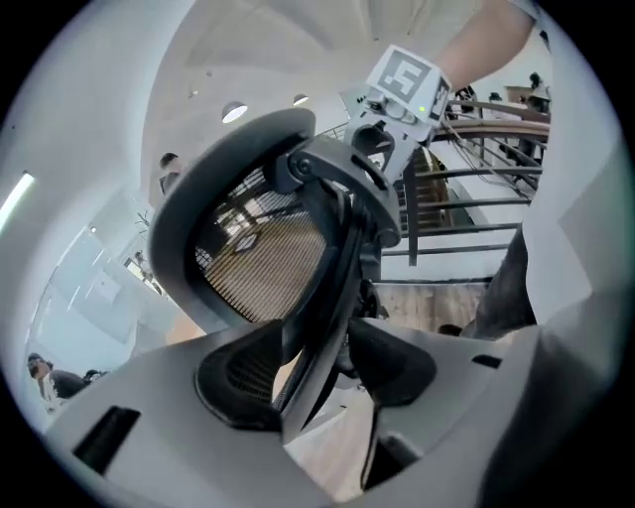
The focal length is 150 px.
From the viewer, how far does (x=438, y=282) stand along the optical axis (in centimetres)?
91.9

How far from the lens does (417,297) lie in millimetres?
952

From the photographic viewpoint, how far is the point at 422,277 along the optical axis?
3.265 ft

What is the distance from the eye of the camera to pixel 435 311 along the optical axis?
0.822 m

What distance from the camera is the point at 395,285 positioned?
1.114 m

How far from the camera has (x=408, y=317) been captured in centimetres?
89.1
